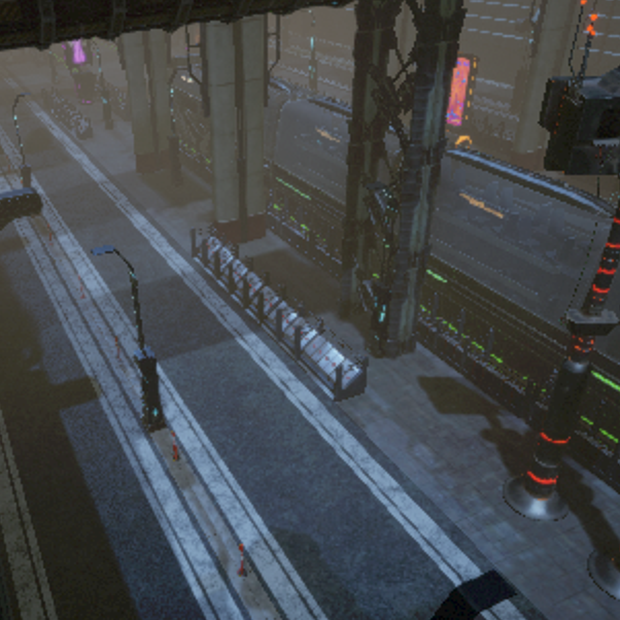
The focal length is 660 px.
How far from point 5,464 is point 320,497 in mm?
8374

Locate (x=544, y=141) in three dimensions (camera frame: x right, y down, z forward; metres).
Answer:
(10.74, -7.92, 34.49)

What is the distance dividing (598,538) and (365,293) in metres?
9.30

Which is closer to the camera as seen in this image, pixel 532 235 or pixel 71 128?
pixel 532 235

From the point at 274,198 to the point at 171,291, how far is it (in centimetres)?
1064

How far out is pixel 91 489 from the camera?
15.9 metres

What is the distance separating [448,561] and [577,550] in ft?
9.24

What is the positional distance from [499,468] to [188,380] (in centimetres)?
894

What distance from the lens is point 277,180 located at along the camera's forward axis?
30795mm

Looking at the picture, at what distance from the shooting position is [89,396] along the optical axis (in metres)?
19.0

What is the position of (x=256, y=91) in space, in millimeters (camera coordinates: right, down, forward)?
(-2213, -8166, 25339)

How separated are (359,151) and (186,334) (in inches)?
316

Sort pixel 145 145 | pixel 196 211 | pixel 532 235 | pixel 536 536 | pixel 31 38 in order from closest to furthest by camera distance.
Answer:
1. pixel 31 38
2. pixel 536 536
3. pixel 532 235
4. pixel 196 211
5. pixel 145 145

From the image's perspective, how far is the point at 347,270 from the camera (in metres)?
22.2

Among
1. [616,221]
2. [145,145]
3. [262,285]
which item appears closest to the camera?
[616,221]

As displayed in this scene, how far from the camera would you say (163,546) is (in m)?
14.5

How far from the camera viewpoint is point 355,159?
20.2m

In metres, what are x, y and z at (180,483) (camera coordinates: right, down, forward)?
(-3.35, 4.42, 16.20)

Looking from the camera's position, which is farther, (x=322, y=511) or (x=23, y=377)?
(x=23, y=377)

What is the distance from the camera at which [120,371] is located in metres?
20.1

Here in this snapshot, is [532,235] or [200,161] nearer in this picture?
[532,235]

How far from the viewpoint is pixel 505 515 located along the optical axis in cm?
1604

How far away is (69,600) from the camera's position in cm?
1312
